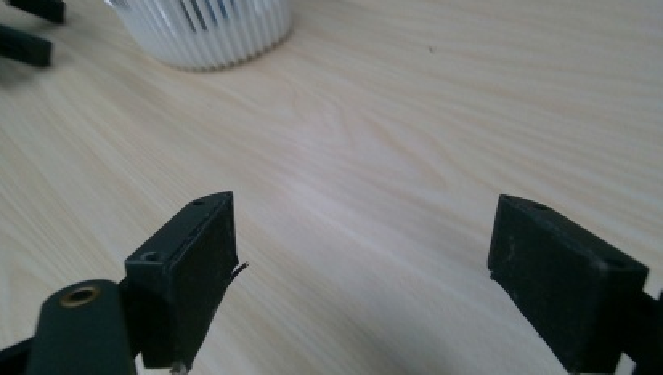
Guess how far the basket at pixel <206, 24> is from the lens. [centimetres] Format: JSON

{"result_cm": 23.2}

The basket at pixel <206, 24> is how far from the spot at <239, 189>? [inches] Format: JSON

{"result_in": 4.8}

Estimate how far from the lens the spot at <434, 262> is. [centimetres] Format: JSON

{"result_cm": 15.4}

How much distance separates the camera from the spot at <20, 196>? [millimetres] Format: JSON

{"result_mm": 206}

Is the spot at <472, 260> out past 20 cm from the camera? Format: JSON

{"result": false}

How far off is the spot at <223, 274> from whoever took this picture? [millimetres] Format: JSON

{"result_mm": 90}

